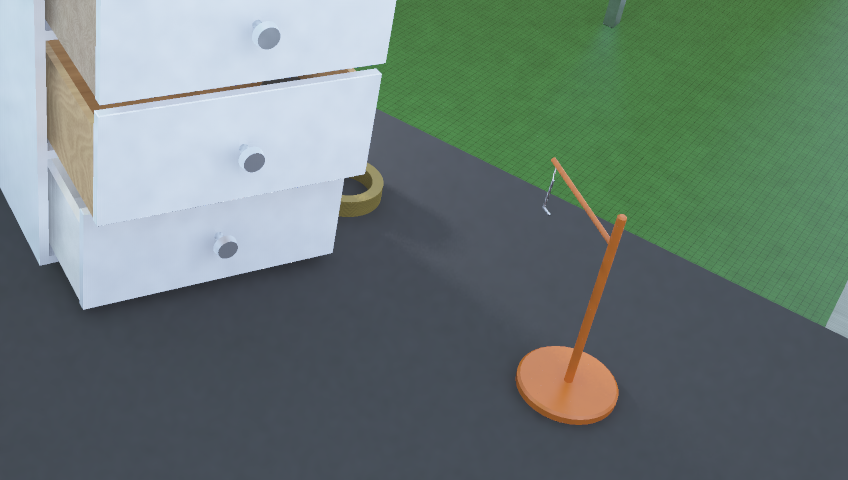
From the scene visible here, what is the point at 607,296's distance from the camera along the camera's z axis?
5.188 ft

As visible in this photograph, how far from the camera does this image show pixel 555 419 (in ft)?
4.543

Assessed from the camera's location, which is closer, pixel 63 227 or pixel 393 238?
pixel 63 227

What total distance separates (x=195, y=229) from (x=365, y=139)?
8.45 inches

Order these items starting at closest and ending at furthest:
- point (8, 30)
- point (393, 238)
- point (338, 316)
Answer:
point (8, 30) → point (338, 316) → point (393, 238)

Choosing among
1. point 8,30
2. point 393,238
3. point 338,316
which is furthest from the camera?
point 393,238

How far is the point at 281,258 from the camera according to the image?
1.496 meters

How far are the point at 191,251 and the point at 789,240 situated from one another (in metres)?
2.336

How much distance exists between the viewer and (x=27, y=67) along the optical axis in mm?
1316

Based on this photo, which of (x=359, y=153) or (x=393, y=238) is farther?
(x=393, y=238)

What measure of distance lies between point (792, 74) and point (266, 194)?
312.5 cm

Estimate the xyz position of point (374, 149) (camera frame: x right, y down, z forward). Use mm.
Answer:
(-69, -127, 1754)

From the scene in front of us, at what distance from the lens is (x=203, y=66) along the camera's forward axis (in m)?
1.212

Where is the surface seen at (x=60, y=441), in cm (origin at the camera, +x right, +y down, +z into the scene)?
(-36.2, 20.1, 124.9)

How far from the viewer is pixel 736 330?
1571 millimetres

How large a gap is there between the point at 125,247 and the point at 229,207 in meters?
0.123

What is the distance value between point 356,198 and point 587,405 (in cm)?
42.0

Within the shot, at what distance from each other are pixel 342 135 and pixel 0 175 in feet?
1.515

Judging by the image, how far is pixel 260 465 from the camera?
4.161ft

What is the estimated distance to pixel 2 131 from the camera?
1.476 metres

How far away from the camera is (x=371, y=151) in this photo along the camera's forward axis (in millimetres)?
1749

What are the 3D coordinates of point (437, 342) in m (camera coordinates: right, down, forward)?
(0.016, 0.119, 1.459)

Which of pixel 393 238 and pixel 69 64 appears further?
pixel 393 238
